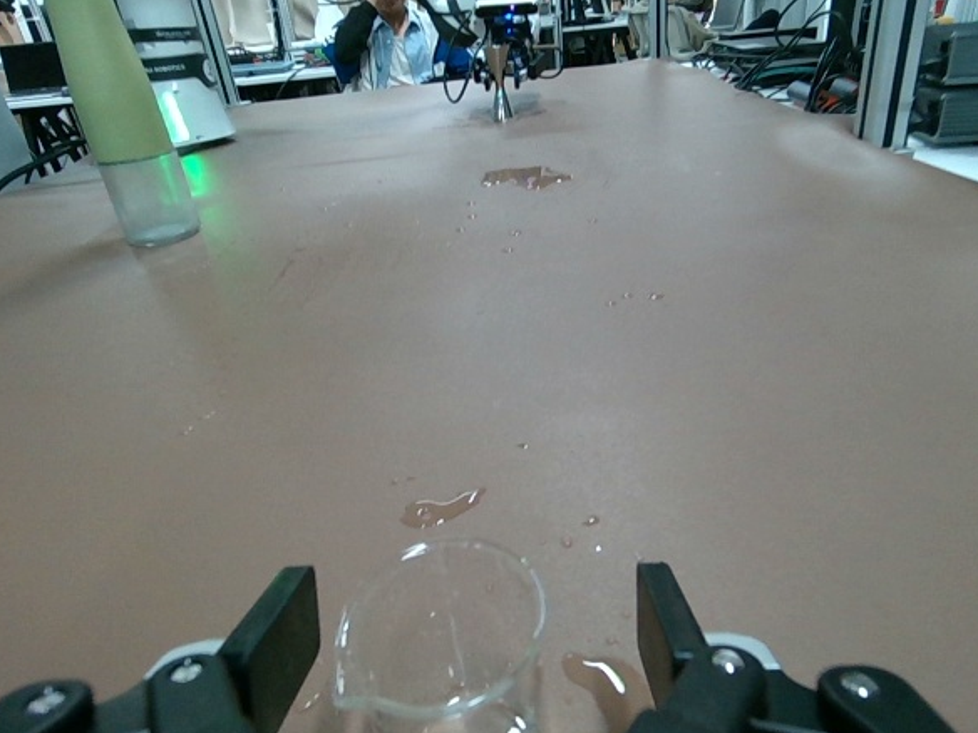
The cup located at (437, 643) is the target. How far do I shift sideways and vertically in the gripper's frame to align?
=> Left by 0.7 inches / down by 1.8 inches.
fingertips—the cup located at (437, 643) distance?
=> Around 2.7 inches.
